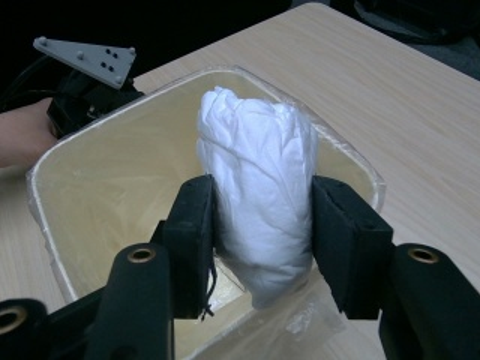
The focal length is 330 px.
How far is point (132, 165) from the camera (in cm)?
24.9
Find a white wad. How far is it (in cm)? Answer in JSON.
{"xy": [257, 180], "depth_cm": 9.4}
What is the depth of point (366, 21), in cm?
176.7
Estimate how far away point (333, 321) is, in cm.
18.5
